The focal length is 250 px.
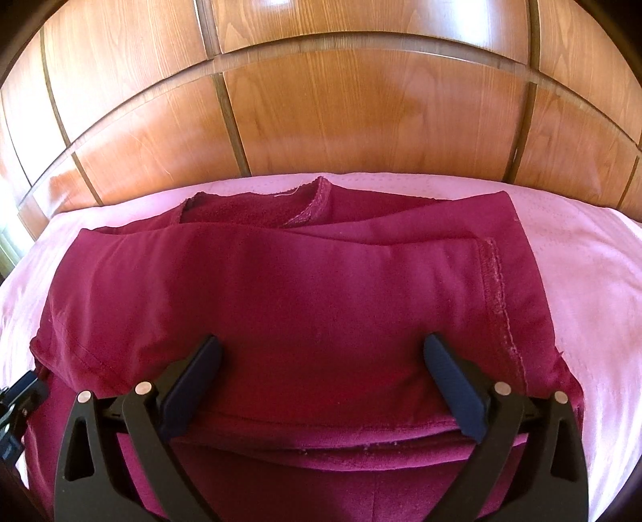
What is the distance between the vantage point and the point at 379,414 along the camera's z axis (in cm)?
8.7

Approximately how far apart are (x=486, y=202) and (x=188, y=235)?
20.7 cm

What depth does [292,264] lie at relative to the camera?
0.134 metres

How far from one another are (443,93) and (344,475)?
35.1cm

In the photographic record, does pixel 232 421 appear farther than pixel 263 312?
No

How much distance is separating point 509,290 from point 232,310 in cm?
15.4

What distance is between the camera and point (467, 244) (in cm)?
12.9

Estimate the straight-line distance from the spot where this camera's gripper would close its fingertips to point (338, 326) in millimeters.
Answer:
16

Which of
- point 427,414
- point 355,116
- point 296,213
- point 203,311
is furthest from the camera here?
point 355,116

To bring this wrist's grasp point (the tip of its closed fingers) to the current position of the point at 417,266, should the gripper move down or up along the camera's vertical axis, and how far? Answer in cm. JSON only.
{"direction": "up", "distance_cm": 3.7}

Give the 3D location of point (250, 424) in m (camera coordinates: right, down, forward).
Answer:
(-0.029, 0.067, 0.087)

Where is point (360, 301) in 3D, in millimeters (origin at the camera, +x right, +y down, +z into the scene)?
(20, 17, 123)

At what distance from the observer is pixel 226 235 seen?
14.4cm

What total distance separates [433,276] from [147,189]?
0.462 metres

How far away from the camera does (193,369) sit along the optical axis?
0.268 ft

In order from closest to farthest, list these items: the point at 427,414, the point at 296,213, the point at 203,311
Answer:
the point at 427,414 → the point at 203,311 → the point at 296,213

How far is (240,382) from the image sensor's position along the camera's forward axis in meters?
0.102

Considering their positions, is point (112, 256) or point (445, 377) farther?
point (112, 256)

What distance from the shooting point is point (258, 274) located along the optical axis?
0.133 meters

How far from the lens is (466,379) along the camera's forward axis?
0.228 ft

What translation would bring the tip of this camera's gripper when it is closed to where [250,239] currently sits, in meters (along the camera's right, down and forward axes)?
(-0.042, -0.052, 0.013)

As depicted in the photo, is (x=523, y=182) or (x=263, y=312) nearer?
(x=263, y=312)

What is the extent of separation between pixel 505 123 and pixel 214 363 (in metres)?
0.395

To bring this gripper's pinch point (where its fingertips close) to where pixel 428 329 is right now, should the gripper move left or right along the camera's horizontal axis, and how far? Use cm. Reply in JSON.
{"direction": "right", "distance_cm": 5.2}

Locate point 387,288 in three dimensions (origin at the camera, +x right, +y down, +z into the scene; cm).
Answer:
(3.5, 1.1, 12.4)

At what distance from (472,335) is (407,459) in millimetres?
68

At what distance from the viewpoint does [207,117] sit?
263 mm
